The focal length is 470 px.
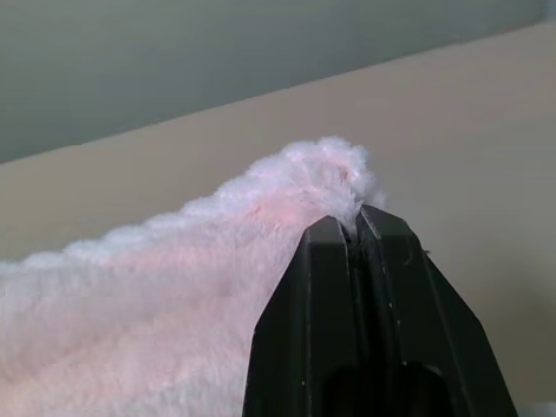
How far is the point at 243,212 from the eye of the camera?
0.11 metres

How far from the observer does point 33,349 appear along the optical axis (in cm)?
11.4

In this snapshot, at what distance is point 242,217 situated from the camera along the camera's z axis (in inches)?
4.34

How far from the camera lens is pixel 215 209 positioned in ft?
0.38

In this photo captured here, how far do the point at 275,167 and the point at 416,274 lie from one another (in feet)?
0.16

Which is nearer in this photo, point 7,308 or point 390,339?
point 390,339

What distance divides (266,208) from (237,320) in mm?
26

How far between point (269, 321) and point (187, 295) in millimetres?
44

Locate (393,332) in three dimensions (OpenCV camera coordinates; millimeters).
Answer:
(16, 17, 63)

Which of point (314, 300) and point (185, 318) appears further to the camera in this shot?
point (185, 318)

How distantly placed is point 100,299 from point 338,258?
0.218 ft

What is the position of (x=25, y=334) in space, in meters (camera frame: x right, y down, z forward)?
(-0.060, 0.030, 0.115)

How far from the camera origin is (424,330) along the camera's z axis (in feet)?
0.20

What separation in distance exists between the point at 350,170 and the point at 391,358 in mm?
51

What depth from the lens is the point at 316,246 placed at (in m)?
0.08

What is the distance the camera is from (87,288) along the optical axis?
0.380 ft

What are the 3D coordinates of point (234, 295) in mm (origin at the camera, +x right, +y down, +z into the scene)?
(-9, 19, 105)

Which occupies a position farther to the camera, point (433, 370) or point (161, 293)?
point (161, 293)

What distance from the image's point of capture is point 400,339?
0.06 m

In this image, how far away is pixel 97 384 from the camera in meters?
0.11
